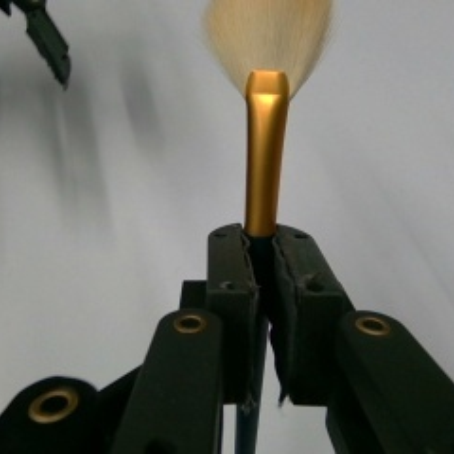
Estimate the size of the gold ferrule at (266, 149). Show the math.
Physical size ~ 3.7 cm
Edges: (265, 235), (267, 71)
Apparent size = sqrt((267 - 265)**2 + (235 - 71)**2) = 164 px
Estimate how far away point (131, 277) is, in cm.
25.1
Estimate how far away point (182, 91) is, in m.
0.329
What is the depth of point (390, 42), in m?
0.321
